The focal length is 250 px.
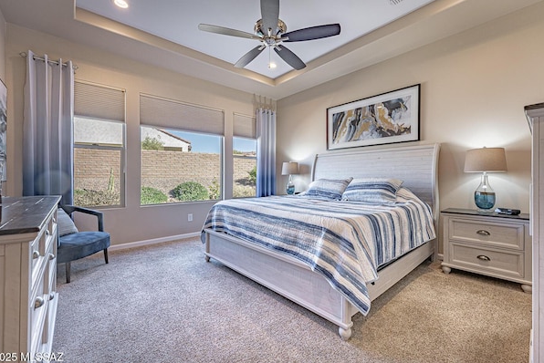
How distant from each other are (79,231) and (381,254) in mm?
3834

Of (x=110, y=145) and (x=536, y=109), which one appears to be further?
(x=110, y=145)

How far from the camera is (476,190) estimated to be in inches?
113

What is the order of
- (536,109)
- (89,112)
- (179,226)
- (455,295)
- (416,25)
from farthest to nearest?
(179,226) → (89,112) → (416,25) → (455,295) → (536,109)

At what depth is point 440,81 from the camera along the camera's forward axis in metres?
3.23

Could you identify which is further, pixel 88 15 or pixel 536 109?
pixel 88 15

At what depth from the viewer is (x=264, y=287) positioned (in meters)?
2.45

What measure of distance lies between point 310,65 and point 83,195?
4023 mm

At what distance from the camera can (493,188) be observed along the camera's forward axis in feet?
9.29

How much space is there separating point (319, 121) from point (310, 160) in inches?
30.2

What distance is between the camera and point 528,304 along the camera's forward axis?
2.08 meters

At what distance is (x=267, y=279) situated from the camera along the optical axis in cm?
233

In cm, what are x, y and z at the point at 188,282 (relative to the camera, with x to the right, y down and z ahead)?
(-87, 105, 259)

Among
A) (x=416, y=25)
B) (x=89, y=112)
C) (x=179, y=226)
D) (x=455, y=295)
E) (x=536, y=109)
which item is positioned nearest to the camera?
(x=536, y=109)

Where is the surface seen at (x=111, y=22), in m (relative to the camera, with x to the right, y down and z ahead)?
(-2.01, -2.00, 3.08)

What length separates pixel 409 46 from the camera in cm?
337

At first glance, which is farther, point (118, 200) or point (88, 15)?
point (118, 200)

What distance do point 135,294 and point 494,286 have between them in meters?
3.50

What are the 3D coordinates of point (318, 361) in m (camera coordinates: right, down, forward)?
(0.28, 1.08, 1.48)

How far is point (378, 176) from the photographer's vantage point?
3704 mm

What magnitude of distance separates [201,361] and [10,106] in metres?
3.64

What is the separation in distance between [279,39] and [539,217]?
2.56 m

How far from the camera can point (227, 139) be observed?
4.88 metres
